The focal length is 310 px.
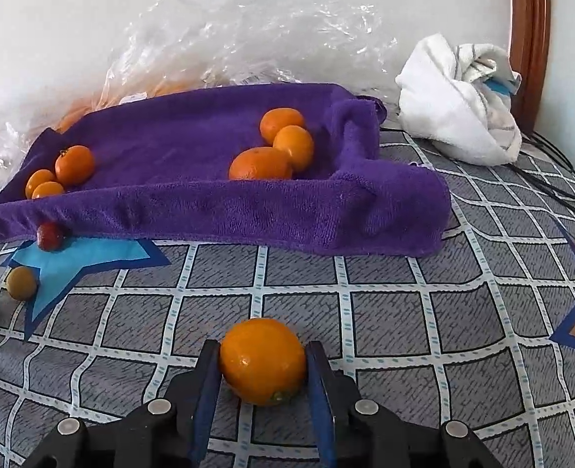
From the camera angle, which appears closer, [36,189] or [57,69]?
[36,189]

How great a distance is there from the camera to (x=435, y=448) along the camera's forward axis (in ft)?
0.19

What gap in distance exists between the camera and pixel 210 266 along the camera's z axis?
0.547 feet

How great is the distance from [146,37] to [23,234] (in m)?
0.33

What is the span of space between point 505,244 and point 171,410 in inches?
8.16

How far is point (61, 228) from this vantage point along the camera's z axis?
186mm

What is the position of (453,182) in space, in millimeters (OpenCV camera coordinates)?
(132, -44, 216)

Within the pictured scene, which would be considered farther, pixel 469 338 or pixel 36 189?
pixel 36 189

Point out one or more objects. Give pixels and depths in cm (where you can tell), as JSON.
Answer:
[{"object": "orange", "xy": [263, 361], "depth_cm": 9.7}, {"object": "white cloth", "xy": [459, 103], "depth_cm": 21.6}, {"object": "wooden headboard", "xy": [529, 24]}]

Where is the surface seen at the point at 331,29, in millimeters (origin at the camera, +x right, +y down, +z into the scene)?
(62, -271, 335)

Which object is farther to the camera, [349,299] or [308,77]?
[308,77]

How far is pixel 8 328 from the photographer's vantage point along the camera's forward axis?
13.3 cm

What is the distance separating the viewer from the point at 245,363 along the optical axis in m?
0.10

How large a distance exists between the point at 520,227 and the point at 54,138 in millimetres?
465

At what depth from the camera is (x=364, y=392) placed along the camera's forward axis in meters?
0.11

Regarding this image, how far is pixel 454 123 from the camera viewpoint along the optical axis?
0.735ft

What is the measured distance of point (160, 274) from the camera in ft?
0.54

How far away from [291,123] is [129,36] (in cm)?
32.6
